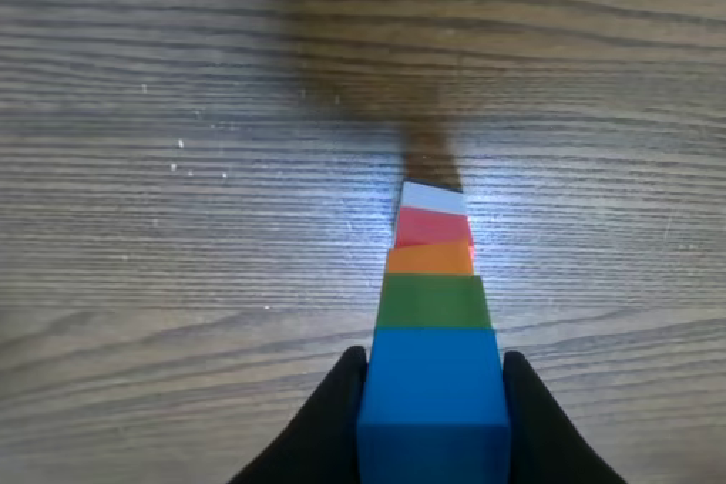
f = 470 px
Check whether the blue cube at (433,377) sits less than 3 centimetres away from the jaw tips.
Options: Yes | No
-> Yes
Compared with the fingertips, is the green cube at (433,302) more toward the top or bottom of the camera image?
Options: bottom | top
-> top
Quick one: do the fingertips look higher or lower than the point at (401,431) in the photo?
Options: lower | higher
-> higher
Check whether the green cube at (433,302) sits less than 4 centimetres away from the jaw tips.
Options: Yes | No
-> Yes
